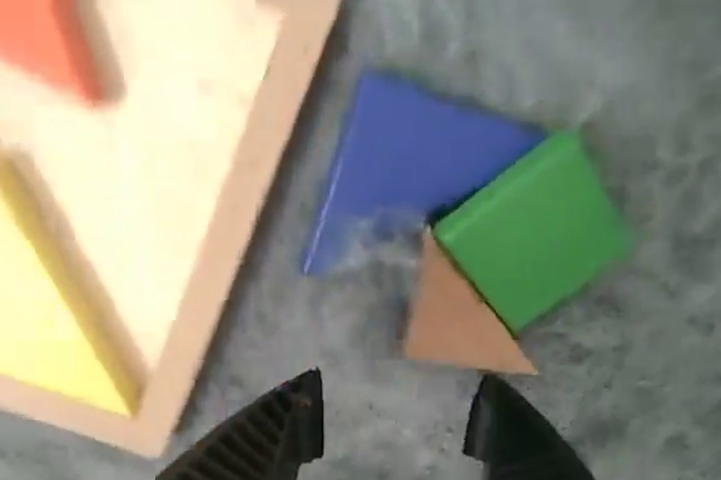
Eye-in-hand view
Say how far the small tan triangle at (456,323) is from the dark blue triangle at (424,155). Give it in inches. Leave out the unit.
1.6
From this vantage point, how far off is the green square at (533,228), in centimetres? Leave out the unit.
12.8
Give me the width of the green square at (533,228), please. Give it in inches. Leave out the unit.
1.4
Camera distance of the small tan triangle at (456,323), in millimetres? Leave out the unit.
138
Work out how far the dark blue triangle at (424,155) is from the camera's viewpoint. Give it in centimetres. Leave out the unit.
12.6
